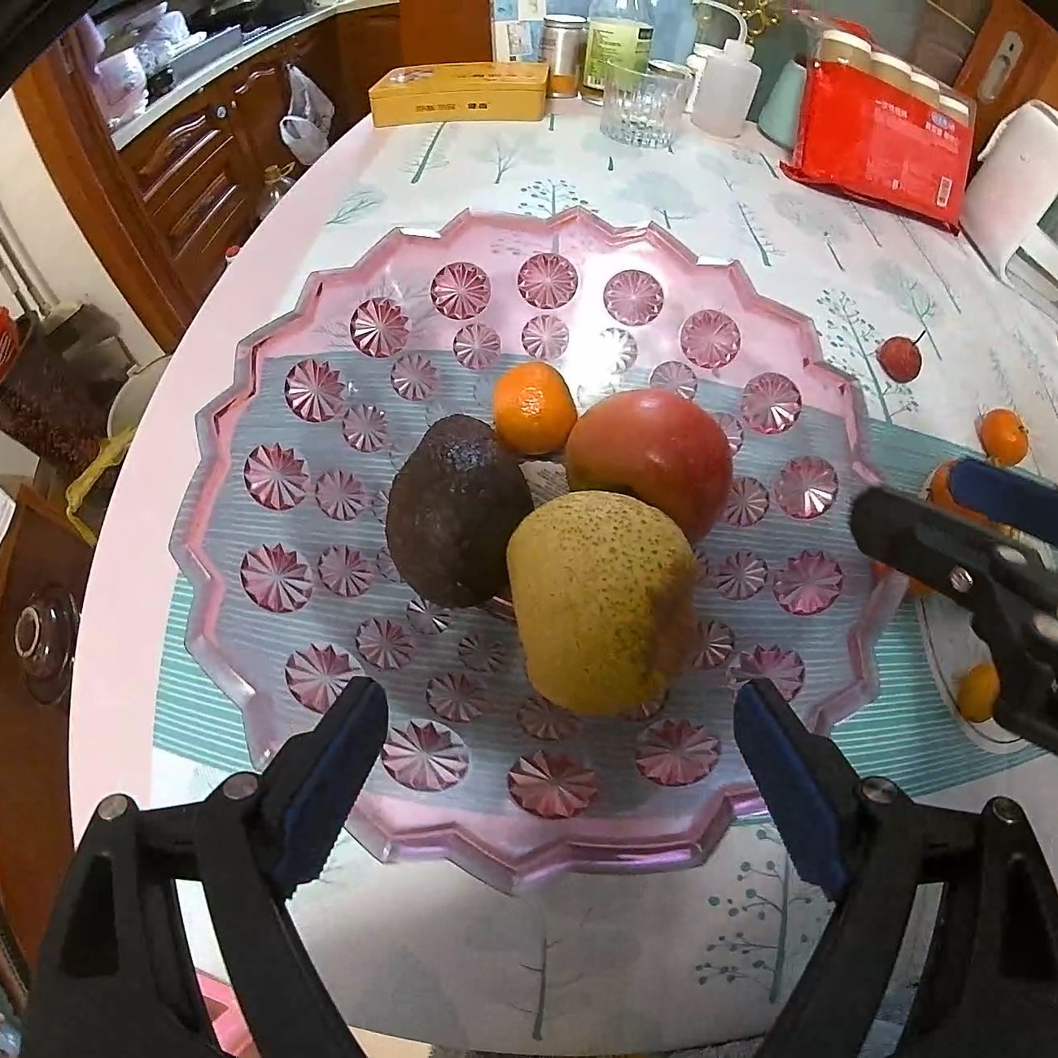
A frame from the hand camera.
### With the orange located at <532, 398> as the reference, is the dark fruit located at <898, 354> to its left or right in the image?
right

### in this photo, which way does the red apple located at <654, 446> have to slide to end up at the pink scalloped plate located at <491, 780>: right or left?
left

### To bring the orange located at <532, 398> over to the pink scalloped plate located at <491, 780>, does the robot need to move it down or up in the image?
down

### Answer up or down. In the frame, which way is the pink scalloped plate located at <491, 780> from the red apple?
down

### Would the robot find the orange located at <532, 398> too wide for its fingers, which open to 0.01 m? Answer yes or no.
yes

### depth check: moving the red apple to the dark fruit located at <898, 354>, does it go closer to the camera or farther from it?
farther

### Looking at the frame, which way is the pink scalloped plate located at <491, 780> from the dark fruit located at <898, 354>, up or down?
down

